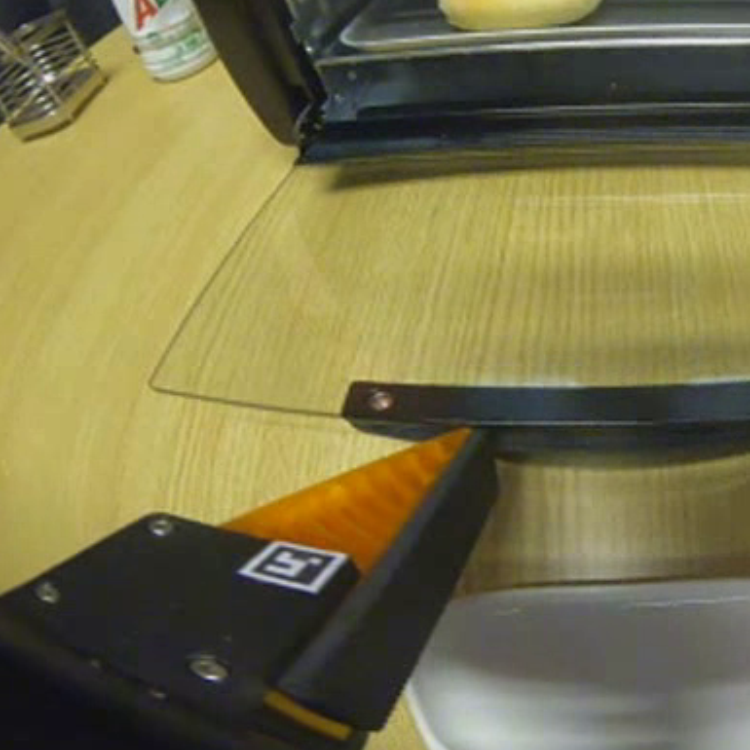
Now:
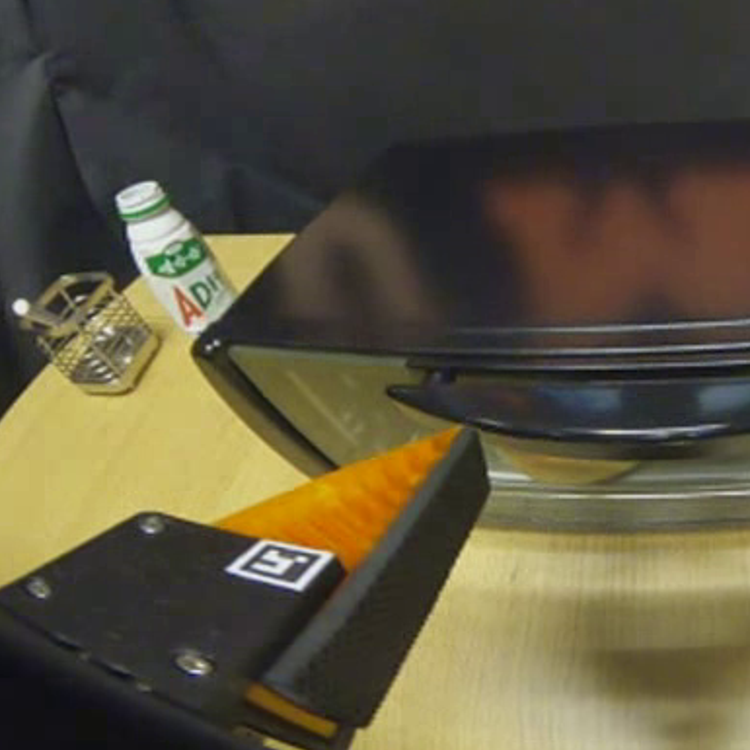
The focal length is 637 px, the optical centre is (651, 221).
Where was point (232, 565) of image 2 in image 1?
on the gripper
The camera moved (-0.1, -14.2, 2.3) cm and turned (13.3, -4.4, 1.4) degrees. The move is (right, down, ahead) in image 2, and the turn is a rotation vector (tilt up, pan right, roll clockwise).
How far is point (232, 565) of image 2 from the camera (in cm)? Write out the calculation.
In image 1: it moves with the camera, so can't triangulate
Depth ≈ 6.7 cm
